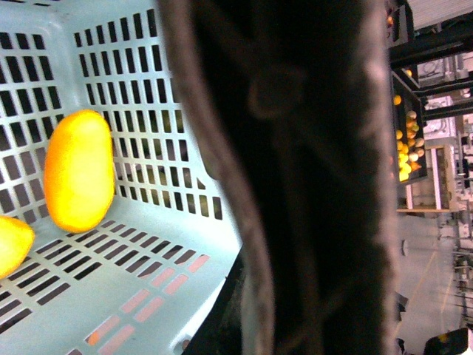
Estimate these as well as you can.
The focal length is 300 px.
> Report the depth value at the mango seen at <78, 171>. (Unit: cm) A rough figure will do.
I'd say 27 cm.
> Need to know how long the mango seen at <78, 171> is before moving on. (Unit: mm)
I'd guess 116 mm.
